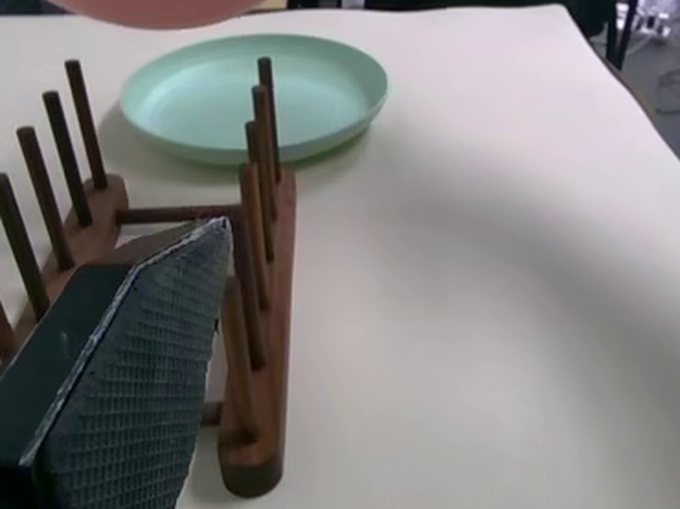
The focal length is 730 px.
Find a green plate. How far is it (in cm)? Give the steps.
Position in the image: (186, 101)
Opposite edges: (122, 107), (386, 91)
Span in pixels = √((386 - 122)² + (107 - 91)²) = 264 px
Real span ≈ 18.7 cm
Depth = focal length · real span / span in pixels = 730 · 18.7 / 264 = 51.7 cm
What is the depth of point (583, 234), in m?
0.426
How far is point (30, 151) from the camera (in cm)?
31.7
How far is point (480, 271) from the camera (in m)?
0.394
